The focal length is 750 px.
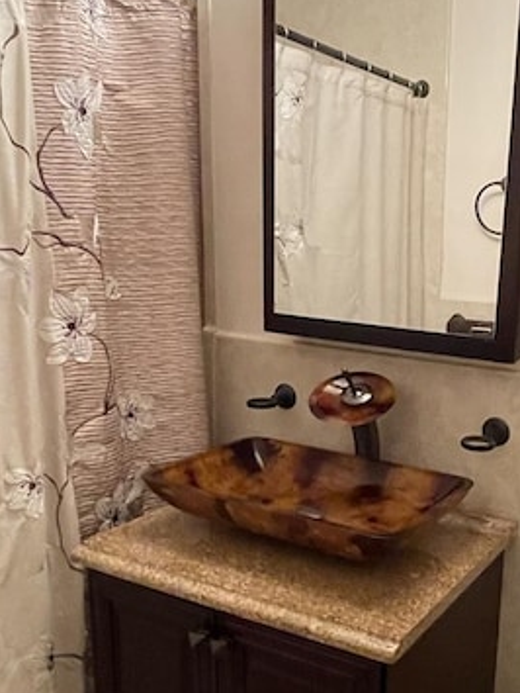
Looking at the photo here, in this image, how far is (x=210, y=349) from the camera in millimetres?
1892

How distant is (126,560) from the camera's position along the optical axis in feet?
4.63

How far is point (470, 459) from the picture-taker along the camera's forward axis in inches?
58.4

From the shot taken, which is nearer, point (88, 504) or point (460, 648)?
point (460, 648)

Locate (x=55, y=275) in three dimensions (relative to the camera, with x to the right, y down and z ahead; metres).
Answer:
(-0.36, -0.12, 1.49)

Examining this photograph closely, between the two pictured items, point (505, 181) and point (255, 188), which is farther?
point (255, 188)

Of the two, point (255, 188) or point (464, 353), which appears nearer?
point (464, 353)

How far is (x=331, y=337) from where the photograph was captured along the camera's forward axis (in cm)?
160

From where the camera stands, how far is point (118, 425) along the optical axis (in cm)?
164

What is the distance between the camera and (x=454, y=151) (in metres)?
1.43

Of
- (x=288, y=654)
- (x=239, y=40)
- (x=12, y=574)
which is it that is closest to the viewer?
(x=288, y=654)

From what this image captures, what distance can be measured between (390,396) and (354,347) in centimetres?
16

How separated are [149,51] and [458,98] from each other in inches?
25.5

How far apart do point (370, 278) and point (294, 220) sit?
0.22 metres

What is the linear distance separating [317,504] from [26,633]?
1.94 ft

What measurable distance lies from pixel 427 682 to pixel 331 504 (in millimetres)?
400

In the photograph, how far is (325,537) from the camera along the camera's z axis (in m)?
1.25

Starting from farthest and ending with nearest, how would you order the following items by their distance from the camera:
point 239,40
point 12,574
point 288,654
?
point 239,40 > point 12,574 > point 288,654

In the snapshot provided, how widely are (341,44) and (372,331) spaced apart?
0.58m

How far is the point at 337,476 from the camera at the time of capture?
1.58 m

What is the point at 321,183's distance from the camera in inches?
64.4

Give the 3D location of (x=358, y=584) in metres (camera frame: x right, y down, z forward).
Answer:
(0.17, 0.41, 1.26)

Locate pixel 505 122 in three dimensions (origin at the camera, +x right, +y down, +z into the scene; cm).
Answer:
(45, -40, 134)
